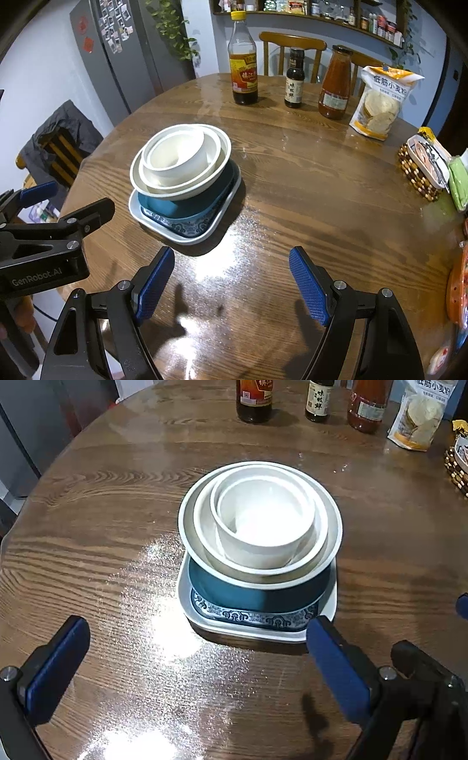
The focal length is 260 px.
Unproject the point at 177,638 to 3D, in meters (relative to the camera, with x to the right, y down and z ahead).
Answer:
(-0.051, 0.065, 0.234)

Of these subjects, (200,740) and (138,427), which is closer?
(200,740)

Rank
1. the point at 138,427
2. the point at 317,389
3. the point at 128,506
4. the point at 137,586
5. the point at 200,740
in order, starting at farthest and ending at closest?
the point at 138,427 → the point at 317,389 → the point at 128,506 → the point at 137,586 → the point at 200,740

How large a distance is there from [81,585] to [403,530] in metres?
0.409

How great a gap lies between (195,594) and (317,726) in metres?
0.167

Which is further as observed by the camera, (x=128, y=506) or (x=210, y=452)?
(x=210, y=452)

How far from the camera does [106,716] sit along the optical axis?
19.4cm

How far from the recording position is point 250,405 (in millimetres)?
365

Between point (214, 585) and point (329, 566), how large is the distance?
10.4 cm

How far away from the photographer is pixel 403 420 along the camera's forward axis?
346mm

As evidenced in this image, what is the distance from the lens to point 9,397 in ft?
2.132

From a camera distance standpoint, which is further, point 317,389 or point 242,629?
point 317,389

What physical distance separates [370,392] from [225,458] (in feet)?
0.969

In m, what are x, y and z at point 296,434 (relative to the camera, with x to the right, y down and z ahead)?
(0.111, -0.221, 0.384)

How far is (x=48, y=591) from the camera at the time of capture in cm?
24.7

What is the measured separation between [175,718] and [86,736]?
93 millimetres

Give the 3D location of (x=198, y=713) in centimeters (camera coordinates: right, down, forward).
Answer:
(-2.7, 12.7, 20.3)

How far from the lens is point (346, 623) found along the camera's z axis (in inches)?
9.55

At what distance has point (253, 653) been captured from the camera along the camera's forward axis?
9.04 inches

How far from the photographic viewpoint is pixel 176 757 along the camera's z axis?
18.2 centimetres

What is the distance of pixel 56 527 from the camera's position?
29.0 cm

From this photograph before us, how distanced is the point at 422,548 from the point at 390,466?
163 mm

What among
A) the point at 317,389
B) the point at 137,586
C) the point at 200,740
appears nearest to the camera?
the point at 200,740
